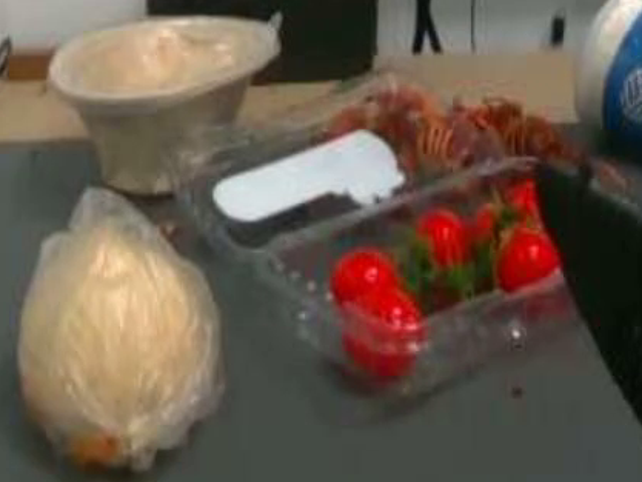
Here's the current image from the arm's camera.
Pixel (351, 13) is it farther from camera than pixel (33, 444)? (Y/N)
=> Y
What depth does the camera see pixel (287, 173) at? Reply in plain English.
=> Approximately 18.1 inches.
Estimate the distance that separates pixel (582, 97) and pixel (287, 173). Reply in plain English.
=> 10.2 inches or so.
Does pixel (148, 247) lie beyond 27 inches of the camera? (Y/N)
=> N
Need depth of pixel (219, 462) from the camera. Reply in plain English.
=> Somewhere near 11.4 inches.
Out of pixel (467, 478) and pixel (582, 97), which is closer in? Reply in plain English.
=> Pixel (467, 478) is the nearer one.
